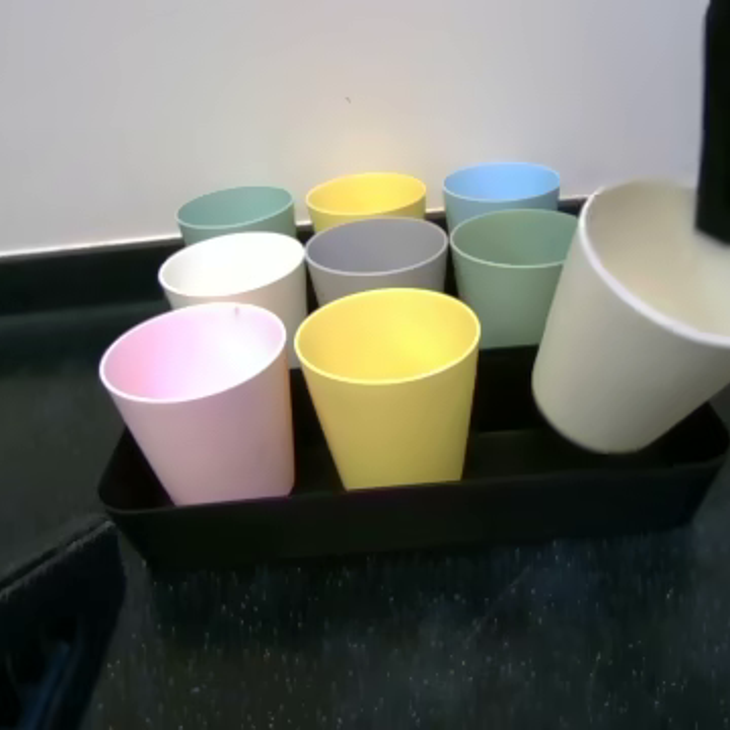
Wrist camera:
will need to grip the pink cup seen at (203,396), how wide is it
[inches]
2.6 inches
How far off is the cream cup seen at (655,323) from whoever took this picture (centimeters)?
18.4 centimeters
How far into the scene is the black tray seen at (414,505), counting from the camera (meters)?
0.264 meters
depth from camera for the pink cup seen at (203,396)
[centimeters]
24.7 centimeters
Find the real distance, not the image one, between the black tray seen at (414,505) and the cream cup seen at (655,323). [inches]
4.9 inches
